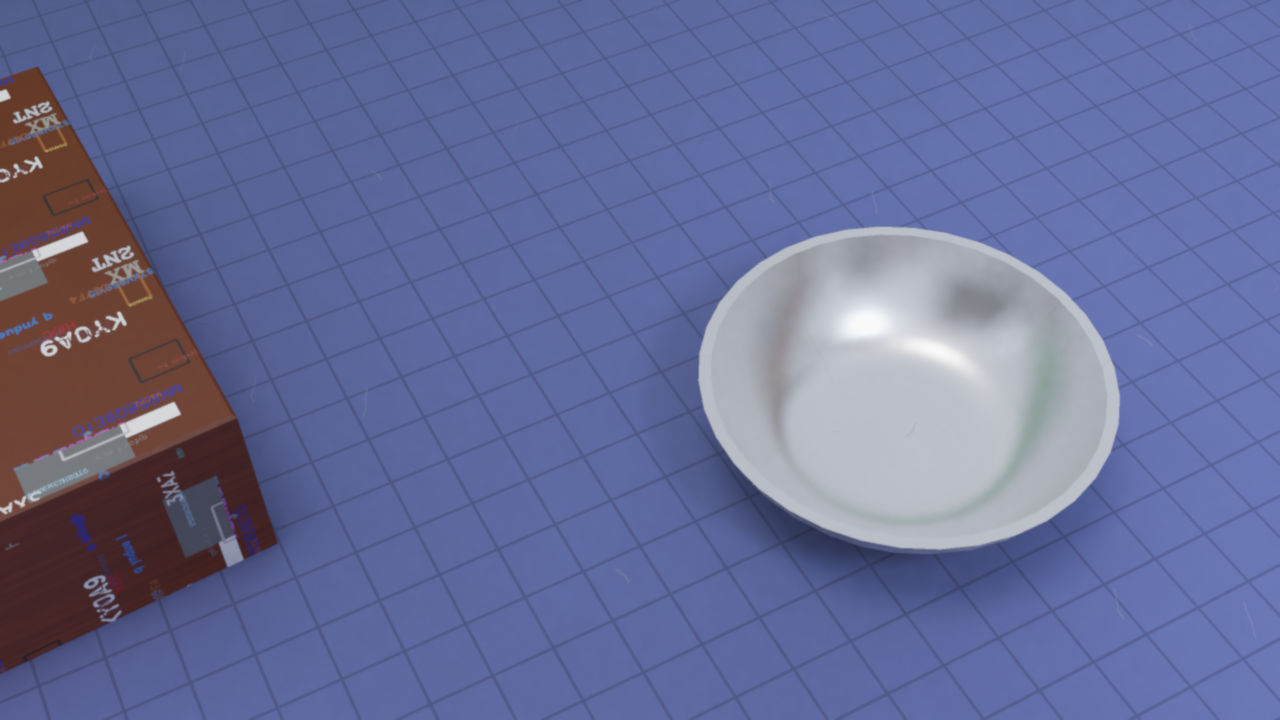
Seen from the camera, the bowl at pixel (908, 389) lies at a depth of 42 centimeters.
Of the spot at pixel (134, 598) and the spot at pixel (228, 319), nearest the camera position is the spot at pixel (134, 598).
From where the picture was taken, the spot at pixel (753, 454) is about 40 centimeters away.
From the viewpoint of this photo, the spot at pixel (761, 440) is 41 centimeters away.
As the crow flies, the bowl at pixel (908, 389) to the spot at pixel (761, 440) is 5 centimeters.
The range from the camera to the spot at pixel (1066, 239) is 47 centimeters.
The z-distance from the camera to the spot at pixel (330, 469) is 41 centimeters.
